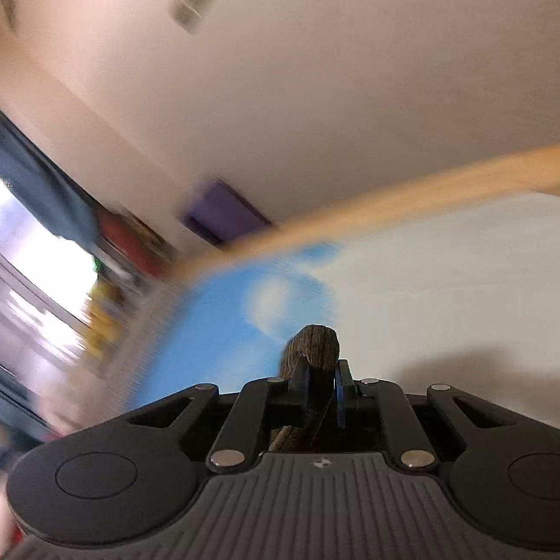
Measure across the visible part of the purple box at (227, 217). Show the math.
Actual span ≈ 23.8 cm
Edge pixels: (207, 242), (244, 197)
Span in the image = √((244 − 207)² + (242 − 197)²) = 58 px
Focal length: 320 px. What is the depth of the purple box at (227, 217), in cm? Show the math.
Depth = focal length × actual span ÷ span in the image = 320 × 23.8 ÷ 58 = 131.3 cm
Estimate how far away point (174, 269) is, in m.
1.362
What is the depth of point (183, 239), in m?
1.387
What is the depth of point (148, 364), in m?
1.070
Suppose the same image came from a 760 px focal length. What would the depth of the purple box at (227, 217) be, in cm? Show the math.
Depth = focal length × actual span ÷ span in the image = 760 × 23.8 ÷ 58 = 311.9 cm
